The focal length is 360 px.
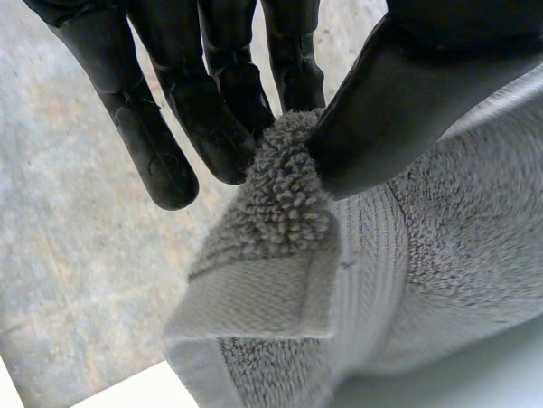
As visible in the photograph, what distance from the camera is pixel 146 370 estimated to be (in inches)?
21.23

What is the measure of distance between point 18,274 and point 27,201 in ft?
0.34

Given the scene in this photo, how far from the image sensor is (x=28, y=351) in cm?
49.9

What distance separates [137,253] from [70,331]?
0.468 feet

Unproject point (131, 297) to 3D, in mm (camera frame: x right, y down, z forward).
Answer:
(-212, 141, 539)

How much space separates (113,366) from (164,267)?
0.16 meters

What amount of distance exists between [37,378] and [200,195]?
34.4cm

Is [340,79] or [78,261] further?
[340,79]

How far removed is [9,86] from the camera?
0.49 meters

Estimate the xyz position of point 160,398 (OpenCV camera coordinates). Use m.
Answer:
(-0.144, 0.252, 0.459)

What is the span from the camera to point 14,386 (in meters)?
0.48

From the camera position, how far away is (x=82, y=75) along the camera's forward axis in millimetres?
520

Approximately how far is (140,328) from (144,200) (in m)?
0.20

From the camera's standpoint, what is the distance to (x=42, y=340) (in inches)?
19.83

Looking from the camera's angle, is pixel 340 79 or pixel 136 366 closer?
pixel 136 366

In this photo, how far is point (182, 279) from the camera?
56.3cm

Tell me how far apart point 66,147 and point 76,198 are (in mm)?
74

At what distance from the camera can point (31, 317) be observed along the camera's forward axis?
500 mm

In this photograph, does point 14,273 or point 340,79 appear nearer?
point 14,273

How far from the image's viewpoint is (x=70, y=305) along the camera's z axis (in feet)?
1.69

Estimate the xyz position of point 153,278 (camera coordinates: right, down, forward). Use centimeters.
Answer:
(-18.2, 11.4, 54.9)
